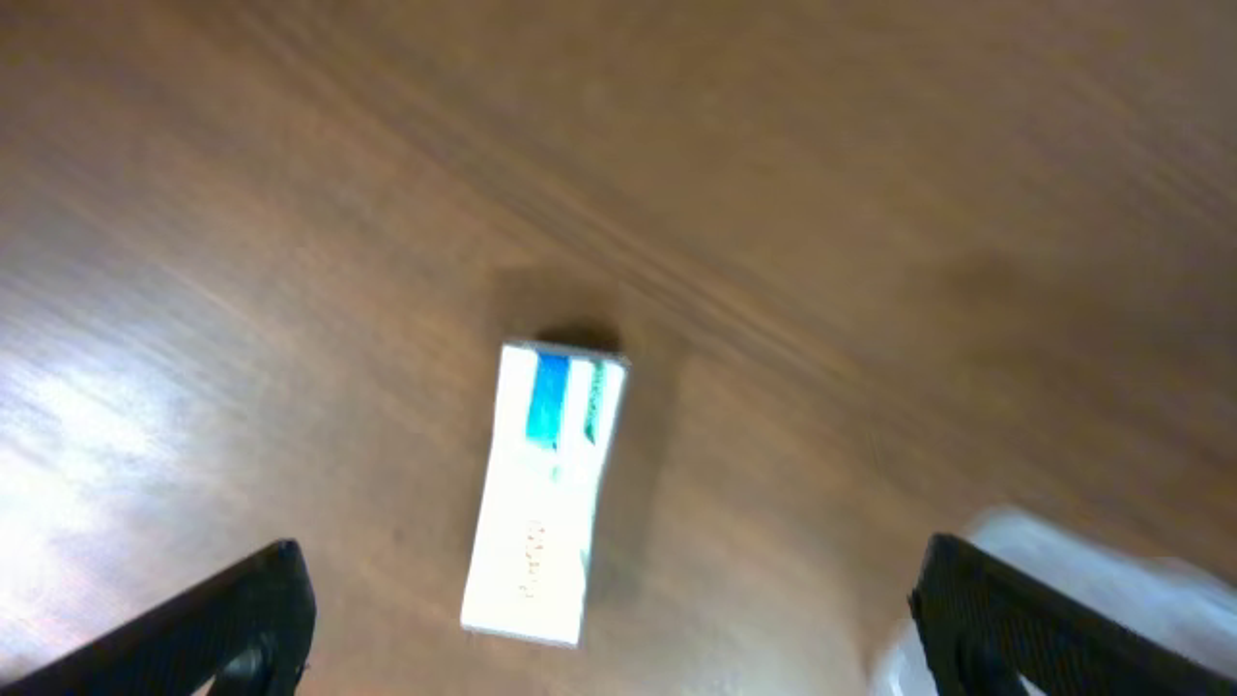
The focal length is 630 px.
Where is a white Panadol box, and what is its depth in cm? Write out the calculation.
Position in the image: (561, 383)
Edges: (520, 637), (566, 349)
Apparent size = √((566 − 520)² + (637 − 349)²) = 292 px
Physical size ≈ 12.2 cm
Depth = focal length × physical size / apparent size = 630 × 12.2 / 292 = 26.3 cm
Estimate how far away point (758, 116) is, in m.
0.272
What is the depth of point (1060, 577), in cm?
28.9
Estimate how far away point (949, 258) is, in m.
0.277
